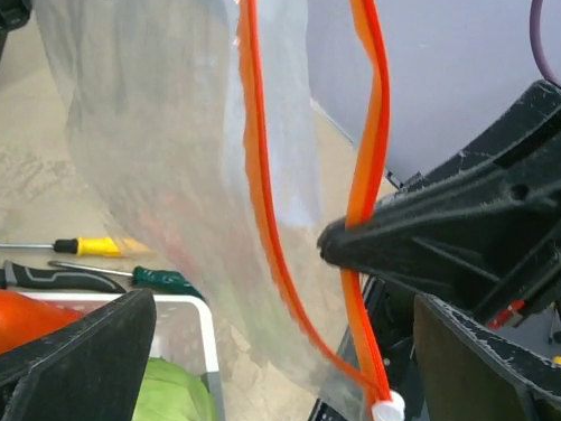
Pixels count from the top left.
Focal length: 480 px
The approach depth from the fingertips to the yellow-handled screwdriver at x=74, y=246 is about 20 centimetres.
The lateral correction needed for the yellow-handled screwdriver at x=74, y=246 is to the left.
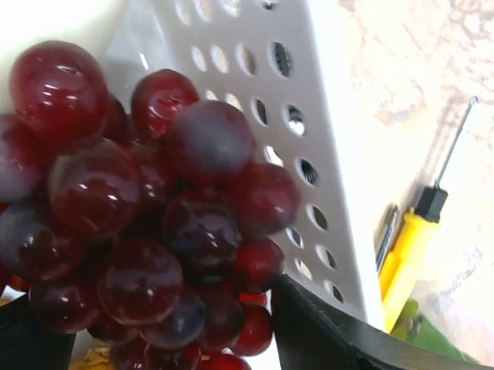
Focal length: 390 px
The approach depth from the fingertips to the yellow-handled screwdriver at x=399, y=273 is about 4 centimetres.
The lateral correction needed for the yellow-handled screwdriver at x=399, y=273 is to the right.
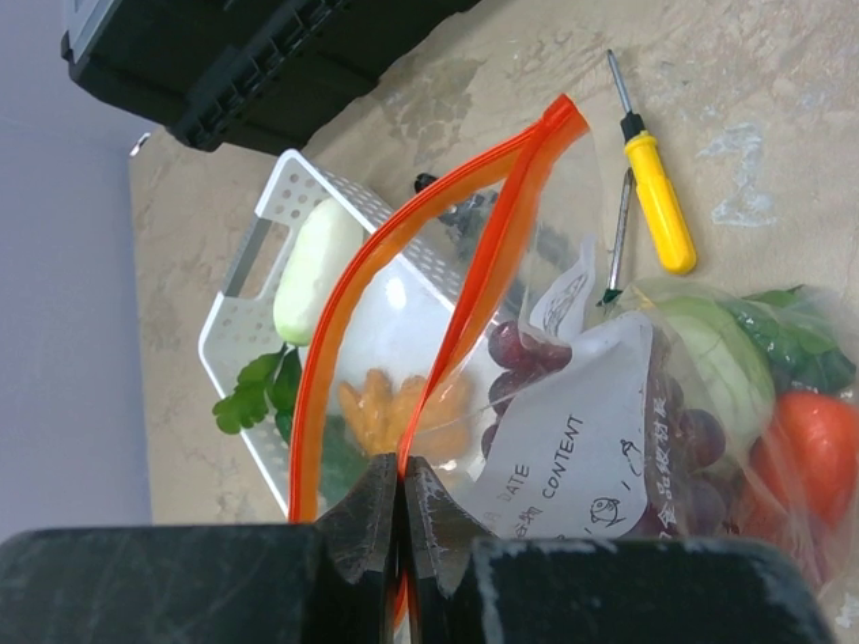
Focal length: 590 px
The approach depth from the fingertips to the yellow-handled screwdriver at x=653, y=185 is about 21 centimetres.
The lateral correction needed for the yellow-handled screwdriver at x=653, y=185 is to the right.
